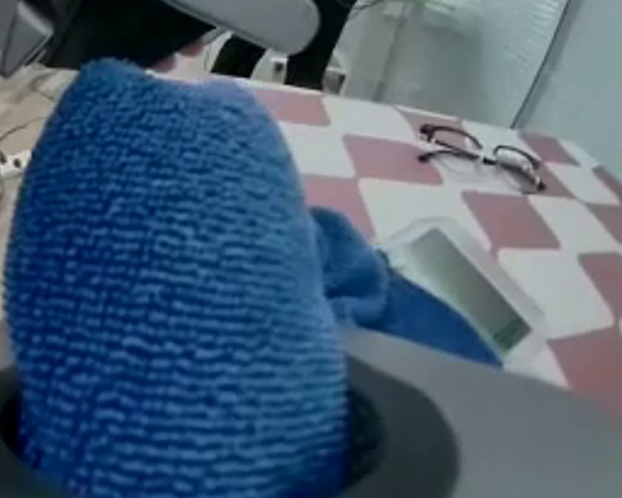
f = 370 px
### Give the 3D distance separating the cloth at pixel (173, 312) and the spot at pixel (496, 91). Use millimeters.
About 1437 millimeters.

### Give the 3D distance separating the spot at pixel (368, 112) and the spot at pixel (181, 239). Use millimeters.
About 342 millimeters.

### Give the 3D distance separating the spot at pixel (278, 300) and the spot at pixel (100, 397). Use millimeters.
About 36 millimeters.

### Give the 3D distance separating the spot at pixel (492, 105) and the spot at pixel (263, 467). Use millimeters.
About 1440 millimeters.

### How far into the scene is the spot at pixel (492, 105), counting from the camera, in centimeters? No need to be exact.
About 124 centimeters.

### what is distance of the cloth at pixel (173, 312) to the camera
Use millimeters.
About 62 millimeters.

